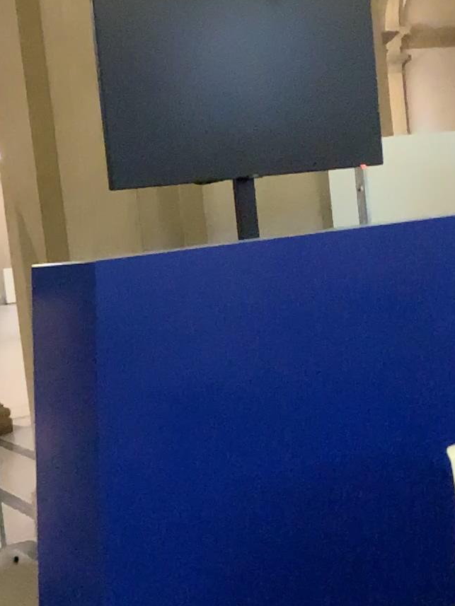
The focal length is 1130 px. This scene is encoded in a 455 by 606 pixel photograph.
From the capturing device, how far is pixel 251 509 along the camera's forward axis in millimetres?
3064

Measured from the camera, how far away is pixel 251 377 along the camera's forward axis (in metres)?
3.06

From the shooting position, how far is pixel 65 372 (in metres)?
2.97

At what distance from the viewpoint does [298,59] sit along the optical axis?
340 cm

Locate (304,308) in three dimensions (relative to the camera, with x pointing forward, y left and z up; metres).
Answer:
(3.15, -0.21, -0.02)

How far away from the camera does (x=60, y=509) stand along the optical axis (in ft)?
9.84

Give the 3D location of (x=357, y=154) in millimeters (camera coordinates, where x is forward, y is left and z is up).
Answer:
(3537, -400, 458)

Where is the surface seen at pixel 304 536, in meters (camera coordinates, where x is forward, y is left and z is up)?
(3.14, -0.21, -0.65)

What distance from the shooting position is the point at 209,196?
4.13 metres

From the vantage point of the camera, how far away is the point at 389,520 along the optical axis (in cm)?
329

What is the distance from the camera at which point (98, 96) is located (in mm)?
3207

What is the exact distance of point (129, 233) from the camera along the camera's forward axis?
4410mm
